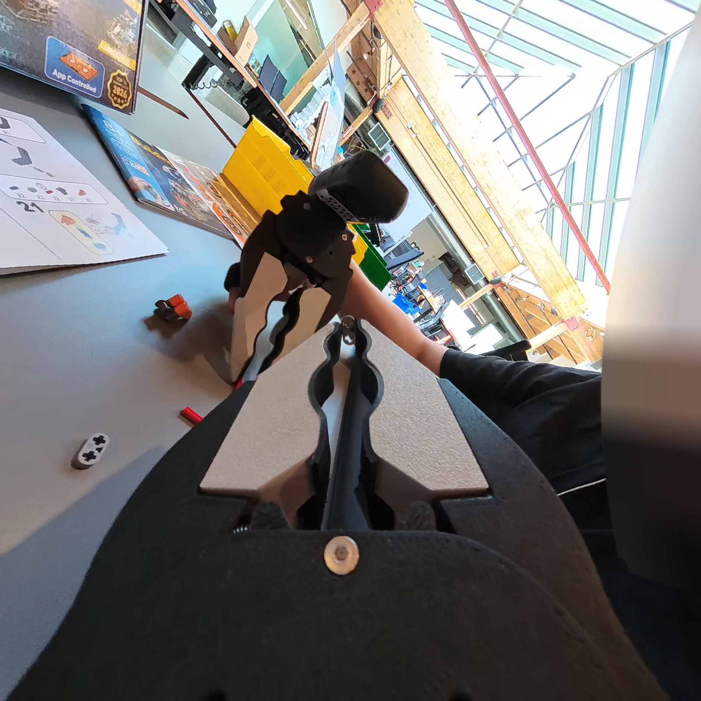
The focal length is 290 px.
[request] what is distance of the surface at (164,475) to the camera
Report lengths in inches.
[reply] 3
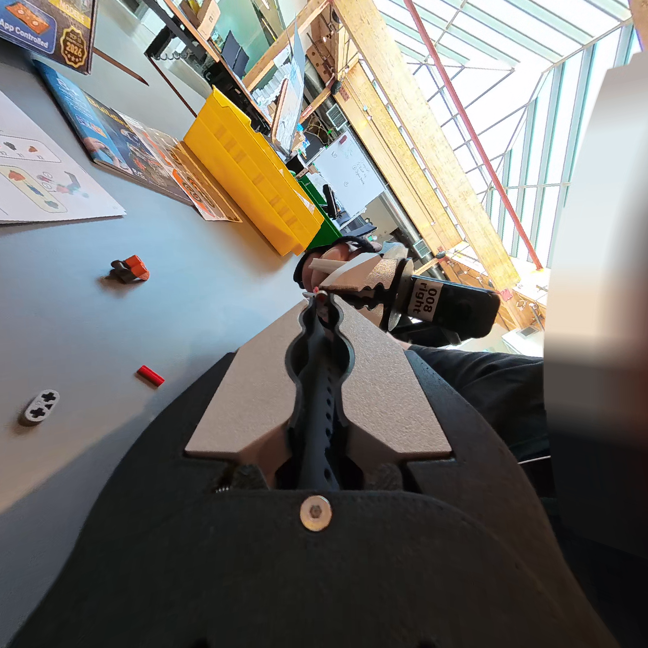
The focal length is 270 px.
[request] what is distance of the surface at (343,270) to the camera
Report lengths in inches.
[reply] 7
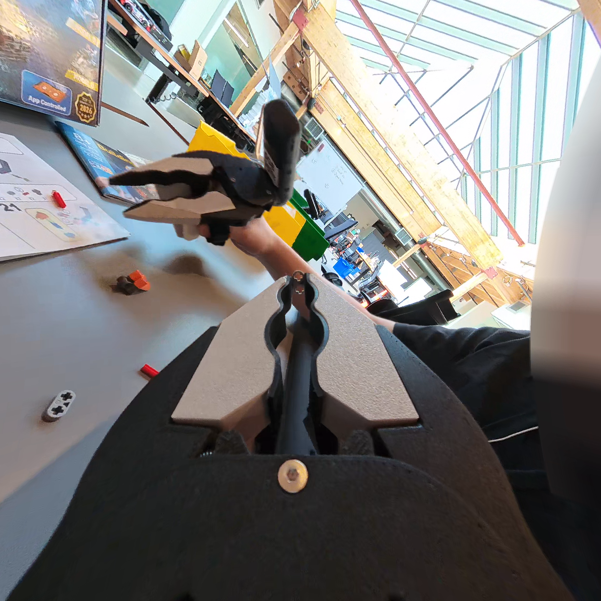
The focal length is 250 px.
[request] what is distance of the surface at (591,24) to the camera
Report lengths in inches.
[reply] 64
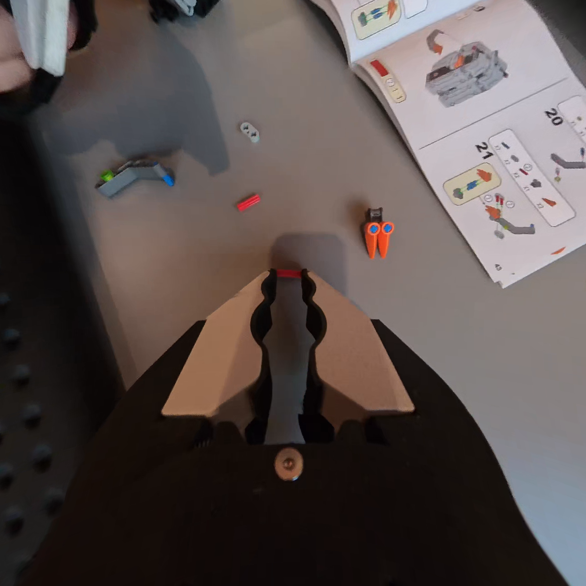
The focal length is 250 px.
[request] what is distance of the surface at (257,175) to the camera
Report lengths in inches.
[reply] 7
